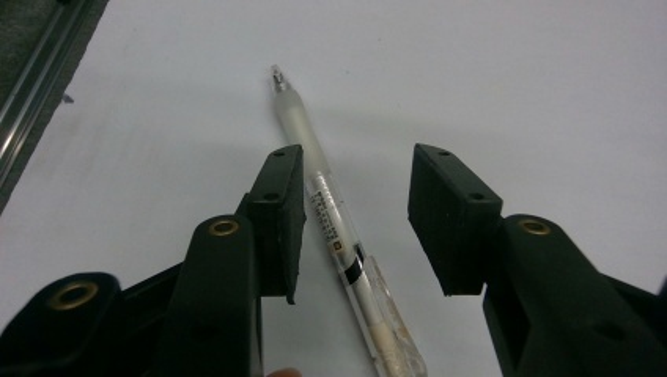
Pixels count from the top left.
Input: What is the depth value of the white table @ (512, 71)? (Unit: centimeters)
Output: about 17.5 centimeters
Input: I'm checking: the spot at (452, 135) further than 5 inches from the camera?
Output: yes
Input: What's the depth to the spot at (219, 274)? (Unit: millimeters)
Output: about 61 millimeters
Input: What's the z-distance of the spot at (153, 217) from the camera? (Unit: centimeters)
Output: about 13.1 centimeters
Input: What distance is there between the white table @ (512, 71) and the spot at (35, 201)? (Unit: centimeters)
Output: about 21.9 centimeters
